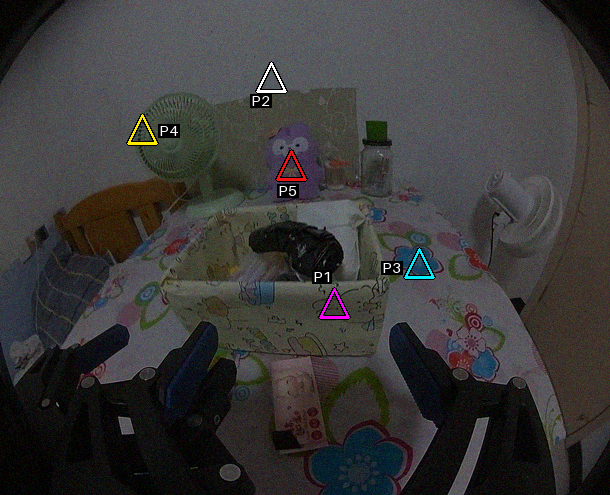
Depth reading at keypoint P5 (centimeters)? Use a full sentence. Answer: The estimated depth of keypoint P5 from the camera is 54.1 centimeters.
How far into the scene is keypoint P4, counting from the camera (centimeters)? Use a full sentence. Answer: The picture puts keypoint P4 at a depth of 38.4 centimeters.
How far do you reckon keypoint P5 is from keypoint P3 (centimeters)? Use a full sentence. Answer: A straight line from keypoint P5 to keypoint P3 would be 37.8 centimeters long.
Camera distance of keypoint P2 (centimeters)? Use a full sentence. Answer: The estimated depth of keypoint P2 from the camera is 50.5 centimeters.
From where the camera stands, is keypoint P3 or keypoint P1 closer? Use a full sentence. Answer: Of keypoint P3 and keypoint P1, the shallower in depth is keypoint P1.
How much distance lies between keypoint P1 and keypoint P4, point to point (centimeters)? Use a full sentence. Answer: The segment joining keypoint P1 and keypoint P4 has a length of 56.2 centimeters.
